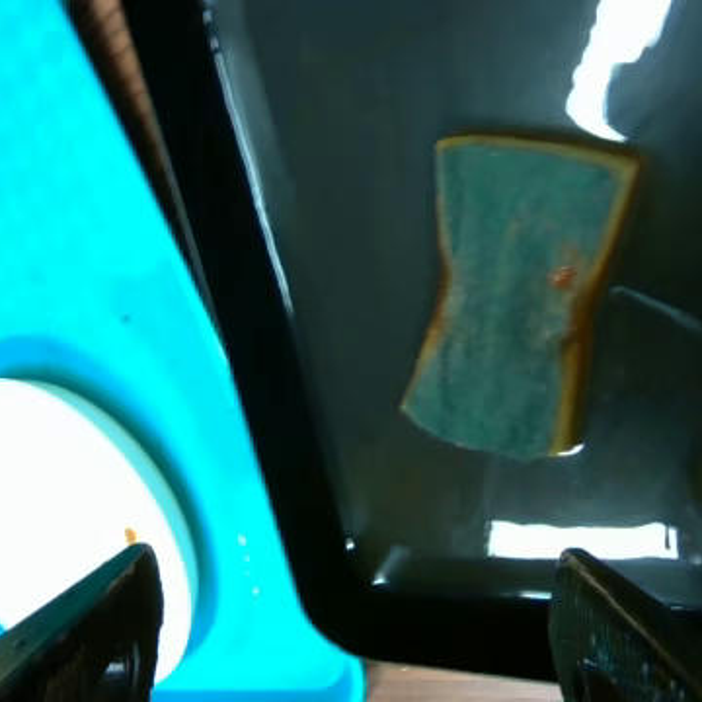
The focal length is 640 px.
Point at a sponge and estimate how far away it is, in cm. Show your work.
Position in the image: (535, 195)
Opposite edges: (498, 452), (540, 141)
Apparent size = √((540 - 498)² + (452 - 141)²) = 314 px
Physical size ≈ 9.4 cm
Distance = focal length · physical size / apparent size = 640 · 9.4 / 314 = 19.2 cm
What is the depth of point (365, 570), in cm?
26.8
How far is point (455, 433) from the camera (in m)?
0.20
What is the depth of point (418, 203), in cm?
21.4
